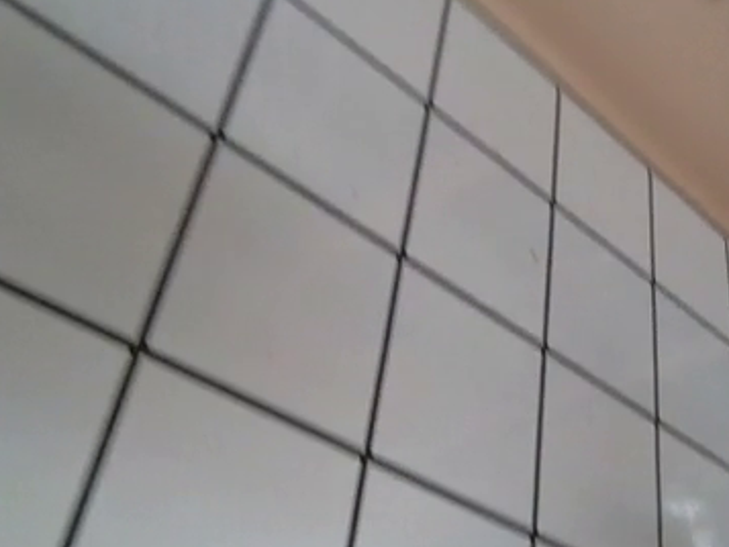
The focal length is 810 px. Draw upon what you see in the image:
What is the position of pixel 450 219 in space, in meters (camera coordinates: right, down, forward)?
(0.043, -0.027, 0.406)

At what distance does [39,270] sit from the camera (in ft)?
0.857

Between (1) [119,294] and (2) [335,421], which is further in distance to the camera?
(2) [335,421]

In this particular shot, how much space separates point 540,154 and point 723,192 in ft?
0.725

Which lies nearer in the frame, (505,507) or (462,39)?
(505,507)

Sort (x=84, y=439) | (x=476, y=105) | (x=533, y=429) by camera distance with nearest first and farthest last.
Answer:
(x=84, y=439)
(x=533, y=429)
(x=476, y=105)

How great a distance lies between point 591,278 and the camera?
0.469 meters

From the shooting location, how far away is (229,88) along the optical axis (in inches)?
13.56

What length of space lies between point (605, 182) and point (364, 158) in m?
0.212

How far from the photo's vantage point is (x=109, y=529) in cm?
24.3

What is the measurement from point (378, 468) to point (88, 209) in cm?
14.5

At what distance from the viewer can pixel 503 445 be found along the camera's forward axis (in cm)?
36.8

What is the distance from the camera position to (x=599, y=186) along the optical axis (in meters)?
0.516

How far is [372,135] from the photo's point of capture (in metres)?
0.392

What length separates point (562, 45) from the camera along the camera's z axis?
1.769ft

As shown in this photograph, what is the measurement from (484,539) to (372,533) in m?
0.062

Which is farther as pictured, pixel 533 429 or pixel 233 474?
pixel 533 429

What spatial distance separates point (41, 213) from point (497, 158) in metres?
0.261

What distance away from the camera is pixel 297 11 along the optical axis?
390mm

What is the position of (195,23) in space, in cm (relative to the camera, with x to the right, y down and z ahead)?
(-7.0, -10.4, 34.6)

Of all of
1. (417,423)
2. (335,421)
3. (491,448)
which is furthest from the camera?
(491,448)

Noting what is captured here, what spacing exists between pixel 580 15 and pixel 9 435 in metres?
0.434

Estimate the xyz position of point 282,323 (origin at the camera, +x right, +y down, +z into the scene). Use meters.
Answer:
(-0.031, 0.020, 0.314)
